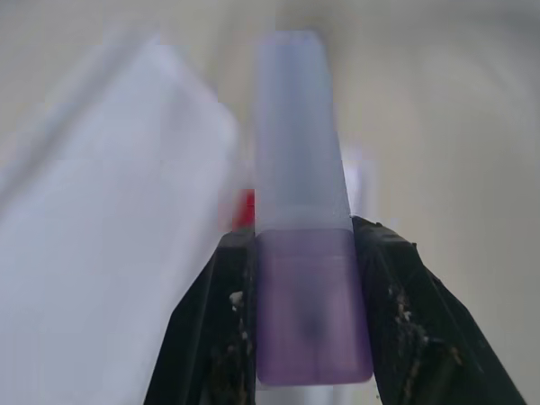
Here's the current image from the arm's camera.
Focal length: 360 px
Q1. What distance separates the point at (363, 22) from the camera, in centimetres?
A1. Estimated at 31 centimeters.

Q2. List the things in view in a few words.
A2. black gripper fingers, purple and whitish marker-like object, blurry white object, small red patch, pale surface

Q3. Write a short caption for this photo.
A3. Marker-like object held in a black gripper

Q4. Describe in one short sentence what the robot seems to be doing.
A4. The gripper is holding up a purple and whitish marker-like object.

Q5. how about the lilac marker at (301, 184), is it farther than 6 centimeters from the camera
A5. yes

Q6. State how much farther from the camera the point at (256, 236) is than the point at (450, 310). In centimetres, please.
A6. The gap is 3 centimeters.

